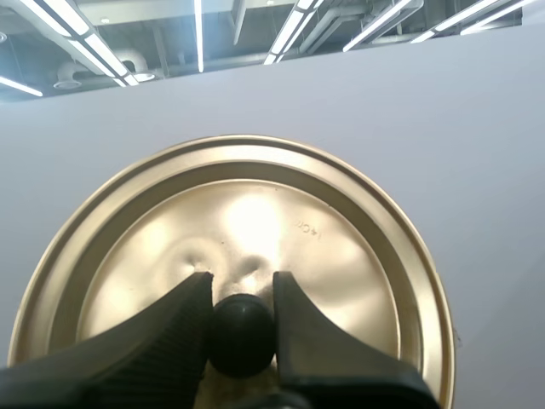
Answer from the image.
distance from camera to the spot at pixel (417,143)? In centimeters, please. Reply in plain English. Approximately 43.7 centimeters.
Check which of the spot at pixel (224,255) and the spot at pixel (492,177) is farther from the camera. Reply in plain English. I'd go with the spot at pixel (492,177).
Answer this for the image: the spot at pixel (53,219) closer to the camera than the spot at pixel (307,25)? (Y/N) Y
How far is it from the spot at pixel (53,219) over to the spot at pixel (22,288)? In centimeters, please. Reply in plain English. ~8.3 centimeters
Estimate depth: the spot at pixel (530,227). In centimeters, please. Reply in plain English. It's 48.7 centimeters away.
